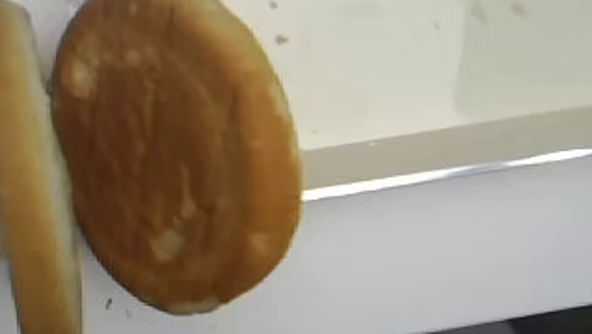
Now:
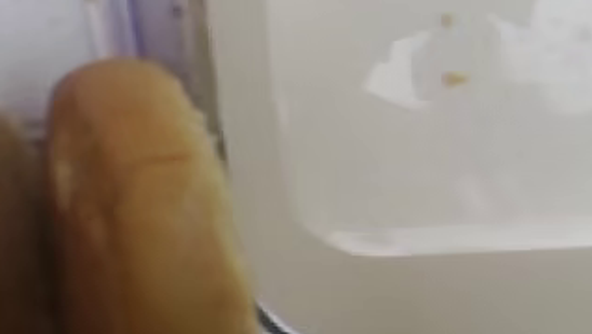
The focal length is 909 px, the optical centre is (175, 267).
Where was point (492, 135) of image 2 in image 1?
[304, 76]
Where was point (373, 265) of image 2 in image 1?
hidden
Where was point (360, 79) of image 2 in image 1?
hidden
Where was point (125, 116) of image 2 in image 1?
out of view
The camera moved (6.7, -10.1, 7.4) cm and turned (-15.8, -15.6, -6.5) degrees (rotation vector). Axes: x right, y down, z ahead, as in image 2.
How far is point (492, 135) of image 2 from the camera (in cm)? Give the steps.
Match in image 1: (304, 76)
Lens distortion: small
With the camera's turn undone = (304, 76) rotated by (15.8, 15.6, 6.5) degrees = (647, -207)
Shift in y = -207 - 135 = -342 px
Pixels from centre = -207 - 267 = -474 px
Depth = (focal length · move down - pixels from centre · move ahead) / shift = (909 · (-10.1) - (-474) · 7.4) / (-342) = (-9180.9 - (-3507.6)) / (-342) = -5673.3 / (-342) = 16.6 cm
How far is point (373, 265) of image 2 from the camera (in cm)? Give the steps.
Match in image 1: hidden, so can't triangulate
Estimated depth ≈ 17.9 cm
